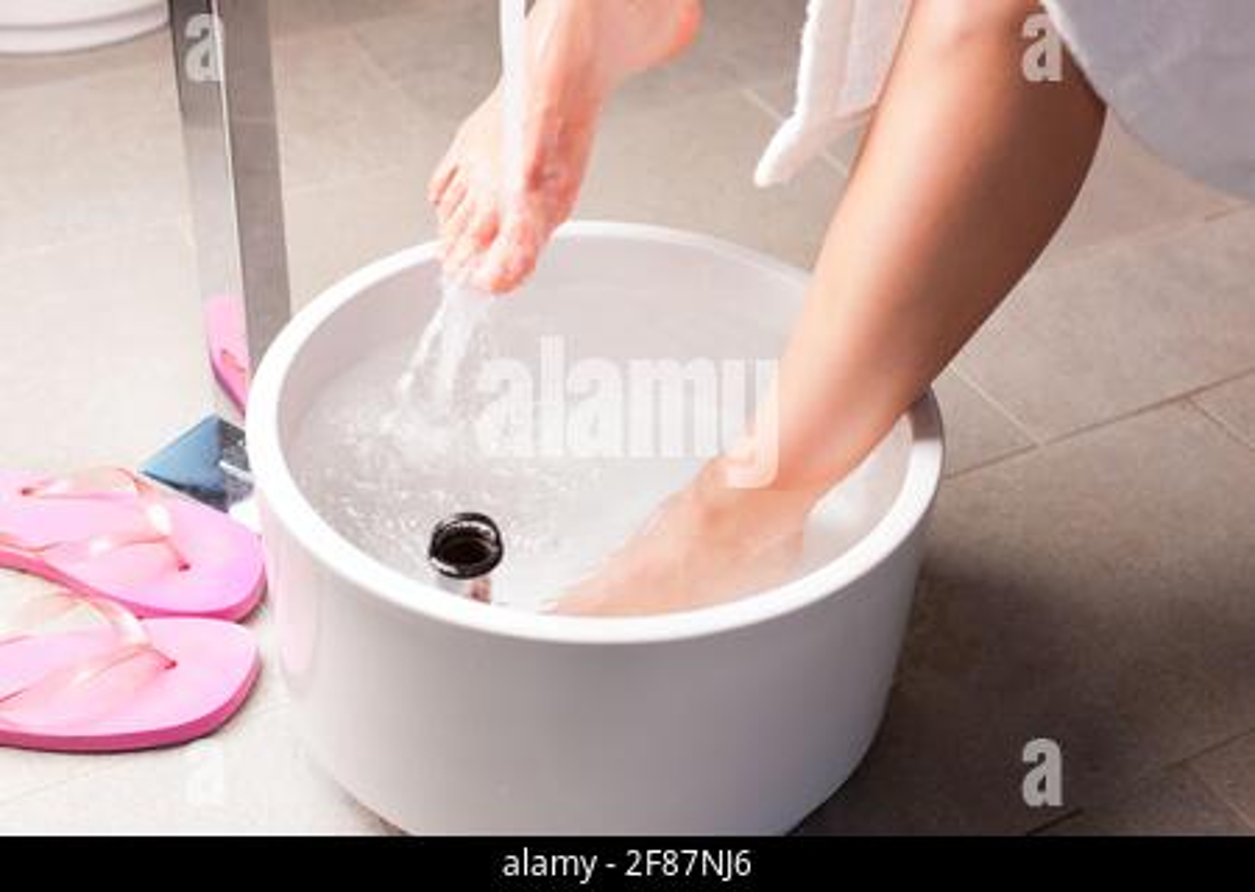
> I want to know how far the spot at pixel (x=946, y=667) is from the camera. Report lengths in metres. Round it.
1.92 m
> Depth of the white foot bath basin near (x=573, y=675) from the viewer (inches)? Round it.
65 in
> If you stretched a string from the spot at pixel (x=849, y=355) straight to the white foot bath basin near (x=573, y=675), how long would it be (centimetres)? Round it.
24 cm
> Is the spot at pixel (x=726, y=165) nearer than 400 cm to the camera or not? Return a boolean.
True
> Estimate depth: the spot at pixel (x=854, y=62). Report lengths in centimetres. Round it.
178 cm
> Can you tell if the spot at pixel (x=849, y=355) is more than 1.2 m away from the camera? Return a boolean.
True
